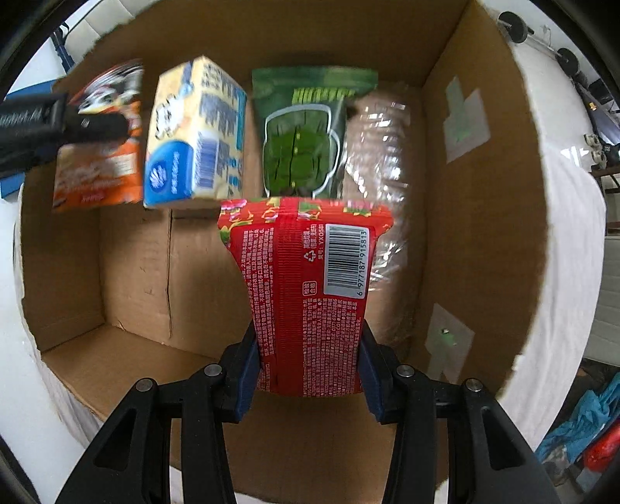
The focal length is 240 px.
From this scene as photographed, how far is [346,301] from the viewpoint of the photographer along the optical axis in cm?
9.1

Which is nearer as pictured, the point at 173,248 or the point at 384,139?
the point at 384,139

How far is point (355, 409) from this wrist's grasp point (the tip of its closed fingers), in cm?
7.0

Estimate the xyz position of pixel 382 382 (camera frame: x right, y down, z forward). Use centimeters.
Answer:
(2.4, 4.0, 6.8)

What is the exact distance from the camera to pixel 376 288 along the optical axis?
150 mm

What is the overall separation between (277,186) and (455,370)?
12.4cm

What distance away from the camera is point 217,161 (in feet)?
0.392

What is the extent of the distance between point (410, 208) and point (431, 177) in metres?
0.025

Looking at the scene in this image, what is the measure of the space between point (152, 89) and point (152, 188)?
12.3 cm

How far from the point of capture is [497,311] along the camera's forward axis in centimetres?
6.5

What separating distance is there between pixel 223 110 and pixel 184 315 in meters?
0.157

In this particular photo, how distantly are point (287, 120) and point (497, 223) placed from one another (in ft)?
0.353

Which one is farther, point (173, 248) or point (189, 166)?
point (173, 248)

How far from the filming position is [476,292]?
8.1 centimetres

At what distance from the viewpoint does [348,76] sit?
0.107m

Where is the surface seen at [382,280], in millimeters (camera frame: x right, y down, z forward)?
(48, 13, 149)

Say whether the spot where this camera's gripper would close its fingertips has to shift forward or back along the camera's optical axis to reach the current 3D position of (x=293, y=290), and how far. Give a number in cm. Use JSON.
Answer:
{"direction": "back", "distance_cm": 4.0}

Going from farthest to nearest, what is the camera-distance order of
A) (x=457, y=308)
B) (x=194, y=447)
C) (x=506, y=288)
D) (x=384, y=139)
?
(x=384, y=139) > (x=457, y=308) > (x=506, y=288) > (x=194, y=447)

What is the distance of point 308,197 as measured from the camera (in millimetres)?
110

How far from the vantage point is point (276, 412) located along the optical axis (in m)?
0.130

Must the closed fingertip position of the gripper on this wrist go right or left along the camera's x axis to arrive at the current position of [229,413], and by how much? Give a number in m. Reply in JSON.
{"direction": "left", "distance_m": 0.025}

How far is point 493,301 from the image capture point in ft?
0.224

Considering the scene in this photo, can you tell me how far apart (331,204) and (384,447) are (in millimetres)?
134

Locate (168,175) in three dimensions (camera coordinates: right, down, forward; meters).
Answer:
(-0.074, -0.045, 0.105)

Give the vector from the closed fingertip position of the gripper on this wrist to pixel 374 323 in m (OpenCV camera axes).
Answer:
(0.043, 0.006, 0.024)

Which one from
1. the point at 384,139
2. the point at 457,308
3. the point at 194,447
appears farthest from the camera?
the point at 384,139
